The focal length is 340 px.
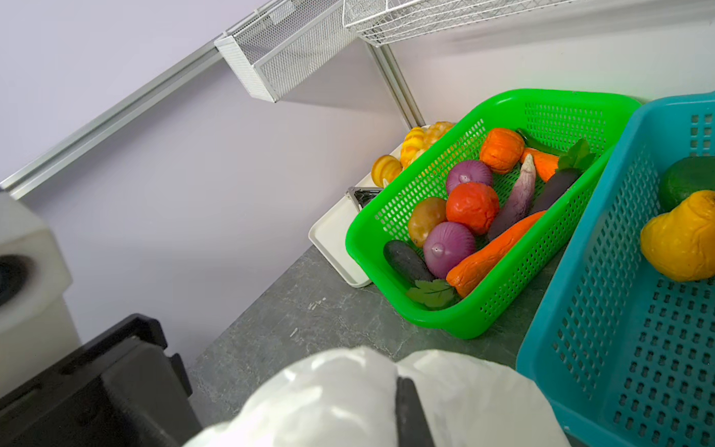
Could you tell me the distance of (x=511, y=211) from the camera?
445 mm

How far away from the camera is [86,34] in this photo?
54.5 centimetres

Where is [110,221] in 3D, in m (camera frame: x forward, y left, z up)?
(0.623, 0.412, 0.005)

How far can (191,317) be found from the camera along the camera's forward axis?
72.8 cm

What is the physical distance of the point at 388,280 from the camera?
1.362 feet

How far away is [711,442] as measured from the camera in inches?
9.51

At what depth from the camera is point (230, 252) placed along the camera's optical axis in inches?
28.64

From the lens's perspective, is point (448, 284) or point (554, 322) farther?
point (448, 284)

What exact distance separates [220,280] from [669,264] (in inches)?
28.19

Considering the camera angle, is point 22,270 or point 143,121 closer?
point 22,270

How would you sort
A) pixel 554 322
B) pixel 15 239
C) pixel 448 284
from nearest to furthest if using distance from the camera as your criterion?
pixel 15 239
pixel 554 322
pixel 448 284

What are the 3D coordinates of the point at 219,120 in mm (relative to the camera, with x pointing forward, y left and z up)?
(654, 252, 180)

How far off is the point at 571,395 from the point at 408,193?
0.343 meters

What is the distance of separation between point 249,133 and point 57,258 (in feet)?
1.952

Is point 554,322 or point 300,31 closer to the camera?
point 554,322

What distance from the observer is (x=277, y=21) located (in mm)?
625

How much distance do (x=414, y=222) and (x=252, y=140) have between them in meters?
0.372

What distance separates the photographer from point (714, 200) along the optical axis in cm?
26.8

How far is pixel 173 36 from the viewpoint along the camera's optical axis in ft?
1.940

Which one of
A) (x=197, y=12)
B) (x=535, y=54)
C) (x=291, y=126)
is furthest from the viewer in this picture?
(x=291, y=126)

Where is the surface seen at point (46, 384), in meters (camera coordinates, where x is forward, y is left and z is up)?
(0.149, 0.119, -0.058)

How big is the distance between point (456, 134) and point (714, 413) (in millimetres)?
431

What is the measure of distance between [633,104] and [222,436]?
49.9cm
